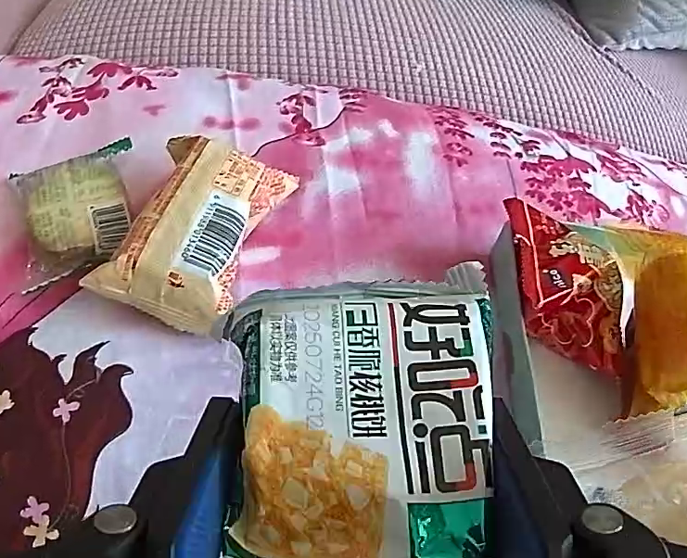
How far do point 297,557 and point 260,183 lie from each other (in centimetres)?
18.0

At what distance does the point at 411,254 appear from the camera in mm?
277

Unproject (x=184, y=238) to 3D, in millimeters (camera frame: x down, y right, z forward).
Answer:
(-15, -61, 215)

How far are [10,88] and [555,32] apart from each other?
43.7 cm

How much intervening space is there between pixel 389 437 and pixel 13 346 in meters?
0.18

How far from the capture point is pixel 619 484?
12.3cm

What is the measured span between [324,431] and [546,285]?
15.5 centimetres

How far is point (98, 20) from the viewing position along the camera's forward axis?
378mm

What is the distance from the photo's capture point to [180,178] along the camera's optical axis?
0.23m

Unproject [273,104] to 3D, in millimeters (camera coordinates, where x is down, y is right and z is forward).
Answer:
(-104, -42, 327)

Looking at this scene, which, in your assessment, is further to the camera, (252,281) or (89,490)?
(252,281)

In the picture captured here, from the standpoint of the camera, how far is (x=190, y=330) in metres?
0.22

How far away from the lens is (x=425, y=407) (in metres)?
0.10

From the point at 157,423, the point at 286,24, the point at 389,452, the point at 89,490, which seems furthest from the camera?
the point at 286,24

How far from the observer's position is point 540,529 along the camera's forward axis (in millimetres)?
77

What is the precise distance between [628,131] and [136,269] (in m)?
0.38

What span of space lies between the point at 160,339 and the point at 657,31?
50.4cm

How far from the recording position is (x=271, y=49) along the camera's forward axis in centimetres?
38.0

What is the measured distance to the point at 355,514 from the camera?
94 mm

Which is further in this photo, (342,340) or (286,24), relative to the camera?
(286,24)

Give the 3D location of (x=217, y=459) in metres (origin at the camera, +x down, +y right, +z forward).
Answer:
(0.032, -0.023, 0.097)

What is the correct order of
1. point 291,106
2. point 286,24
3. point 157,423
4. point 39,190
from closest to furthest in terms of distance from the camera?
point 157,423 → point 39,190 → point 291,106 → point 286,24
